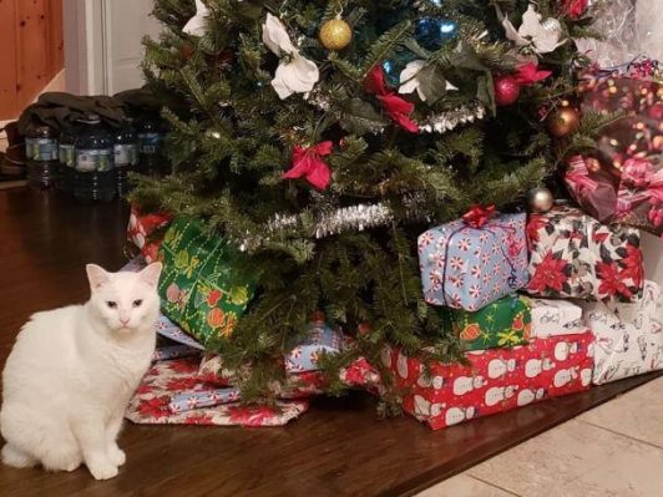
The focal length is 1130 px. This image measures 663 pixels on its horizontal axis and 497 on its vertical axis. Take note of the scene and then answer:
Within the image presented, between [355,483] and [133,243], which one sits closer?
[355,483]

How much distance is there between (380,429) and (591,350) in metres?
0.53

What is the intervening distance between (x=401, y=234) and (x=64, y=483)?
2.73 ft

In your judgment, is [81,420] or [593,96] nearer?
[81,420]

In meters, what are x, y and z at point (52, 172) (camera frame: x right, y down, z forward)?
(-1.15, -0.32, 4.70)

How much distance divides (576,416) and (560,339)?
0.17m

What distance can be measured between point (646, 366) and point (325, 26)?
110 centimetres

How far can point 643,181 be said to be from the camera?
2.47 metres

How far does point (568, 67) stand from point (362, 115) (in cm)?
57

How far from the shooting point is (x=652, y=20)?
2591 millimetres

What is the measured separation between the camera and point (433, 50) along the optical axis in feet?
7.68

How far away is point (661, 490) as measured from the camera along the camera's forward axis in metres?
2.04

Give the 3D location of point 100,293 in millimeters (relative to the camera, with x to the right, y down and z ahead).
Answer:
(-418, 81, 2049)

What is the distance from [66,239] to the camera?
12.7 ft

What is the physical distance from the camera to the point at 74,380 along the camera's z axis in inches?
80.3

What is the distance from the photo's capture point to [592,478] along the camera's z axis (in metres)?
2.08

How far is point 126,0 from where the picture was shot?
5.14 meters

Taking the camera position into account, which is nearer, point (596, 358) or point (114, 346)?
point (114, 346)

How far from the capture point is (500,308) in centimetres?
230

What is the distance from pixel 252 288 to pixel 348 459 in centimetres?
44

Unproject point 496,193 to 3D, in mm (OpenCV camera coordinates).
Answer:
(342, -113, 2327)
